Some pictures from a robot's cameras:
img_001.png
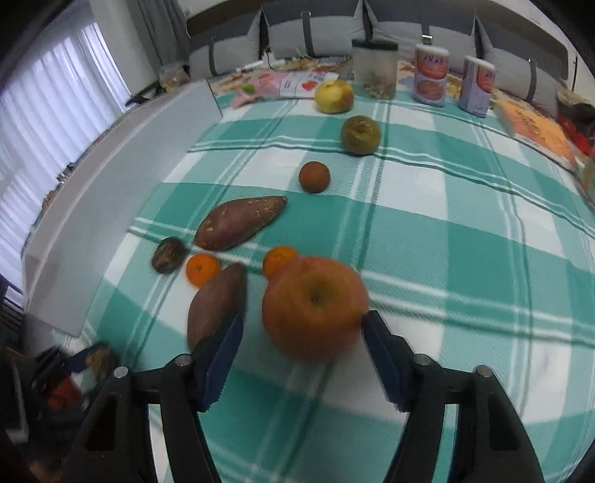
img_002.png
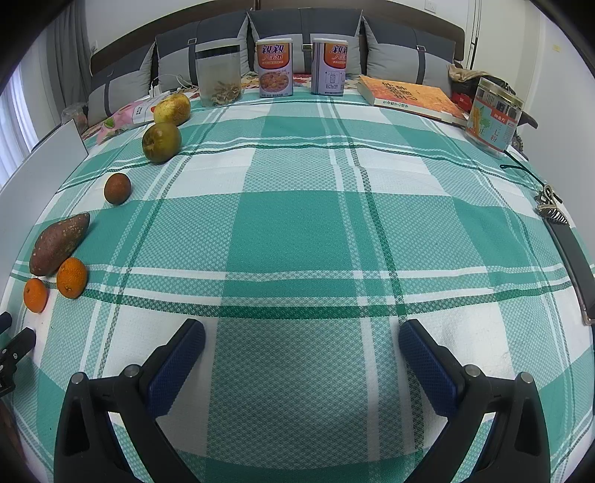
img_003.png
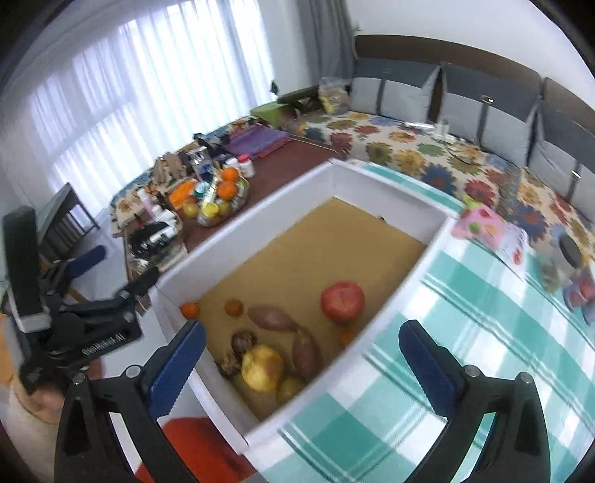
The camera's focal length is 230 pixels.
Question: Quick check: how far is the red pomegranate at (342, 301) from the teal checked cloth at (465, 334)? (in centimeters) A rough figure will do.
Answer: 23 cm

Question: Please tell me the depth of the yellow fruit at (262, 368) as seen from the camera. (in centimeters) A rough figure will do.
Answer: 27 cm

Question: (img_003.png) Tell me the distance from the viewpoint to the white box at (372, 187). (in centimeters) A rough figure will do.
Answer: 46 cm

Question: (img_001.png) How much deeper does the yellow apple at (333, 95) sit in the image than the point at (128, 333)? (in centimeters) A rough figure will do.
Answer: 10 cm

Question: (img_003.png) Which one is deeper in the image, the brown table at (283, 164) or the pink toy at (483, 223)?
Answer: the brown table

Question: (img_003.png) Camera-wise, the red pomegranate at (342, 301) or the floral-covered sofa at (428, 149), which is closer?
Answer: the red pomegranate

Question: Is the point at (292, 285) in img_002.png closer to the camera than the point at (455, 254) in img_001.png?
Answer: yes

